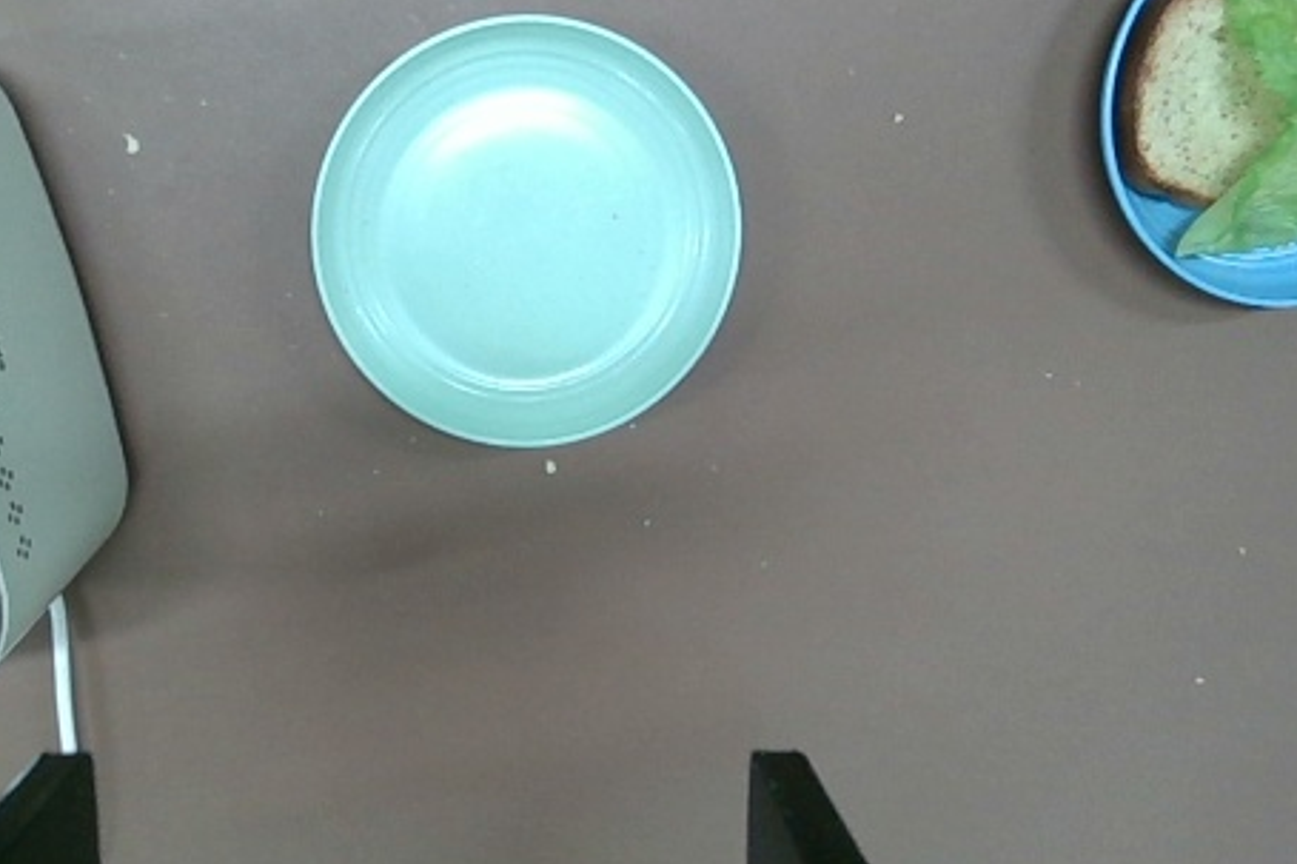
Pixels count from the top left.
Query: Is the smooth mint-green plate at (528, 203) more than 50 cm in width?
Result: No.
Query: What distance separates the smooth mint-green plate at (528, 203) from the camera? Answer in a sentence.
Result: Its depth is about 52.6 cm.
